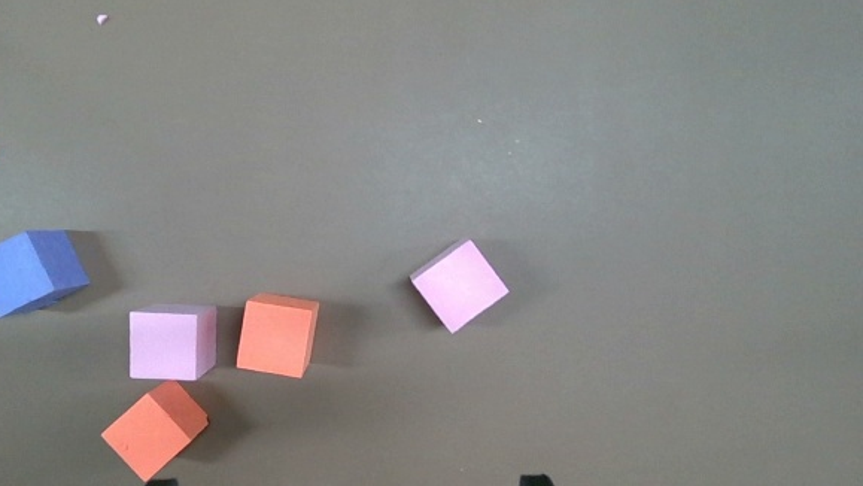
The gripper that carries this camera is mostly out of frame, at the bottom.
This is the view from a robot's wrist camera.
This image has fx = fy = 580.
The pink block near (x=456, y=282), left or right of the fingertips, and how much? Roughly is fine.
right 7 cm
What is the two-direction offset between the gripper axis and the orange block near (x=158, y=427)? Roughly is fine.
left 19 cm, down 12 cm
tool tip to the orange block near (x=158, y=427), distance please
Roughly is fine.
41 cm
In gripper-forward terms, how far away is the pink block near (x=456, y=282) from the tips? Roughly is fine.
35 cm
